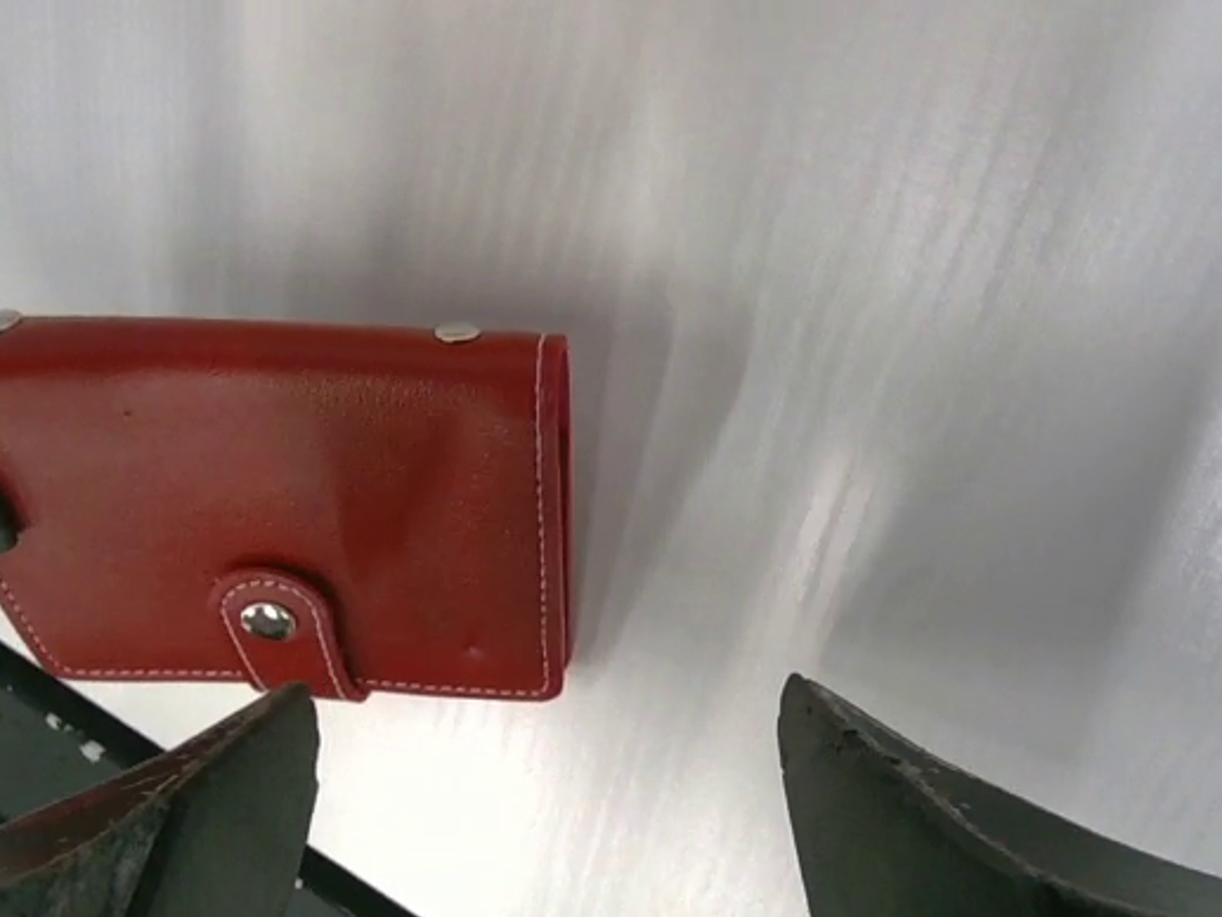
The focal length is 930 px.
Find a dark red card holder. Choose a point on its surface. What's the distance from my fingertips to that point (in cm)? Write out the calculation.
Where the fingertips would meet: at (551, 701), depth ≈ 14.9 cm
Dark red card holder: at (268, 506), depth ≈ 14.9 cm
Forward = object depth - fingertip depth = 14.9 - 14.9 = 0.0 cm
Right of the fingertips ≈ -4.6 cm
Down from the fingertips ≈ -3.1 cm
Total distance = sqrt(forward^2 + right^2 + down^2) = sqrt(0.0^2 + (-4.6)^2 + (-3.1)^2) = 5.5 cm
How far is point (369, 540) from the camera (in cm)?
15.1
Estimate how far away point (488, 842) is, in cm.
21.3
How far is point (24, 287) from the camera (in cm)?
23.0
